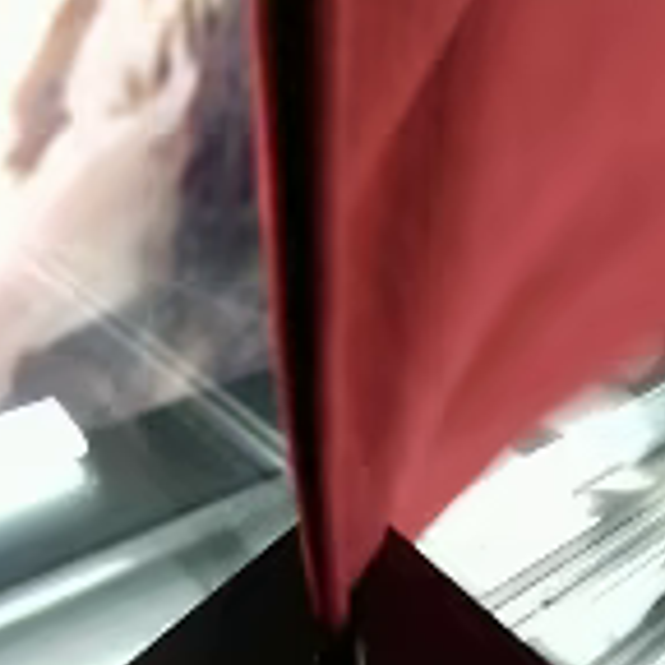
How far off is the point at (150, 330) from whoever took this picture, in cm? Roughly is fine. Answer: Approx. 27 cm
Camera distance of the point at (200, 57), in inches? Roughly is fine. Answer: Approx. 9 in
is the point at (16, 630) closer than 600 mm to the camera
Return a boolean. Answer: True
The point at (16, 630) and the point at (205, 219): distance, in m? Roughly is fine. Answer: Approx. 0.12 m
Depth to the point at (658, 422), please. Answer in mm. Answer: Approx. 508 mm
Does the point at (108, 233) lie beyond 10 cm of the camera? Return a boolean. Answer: True
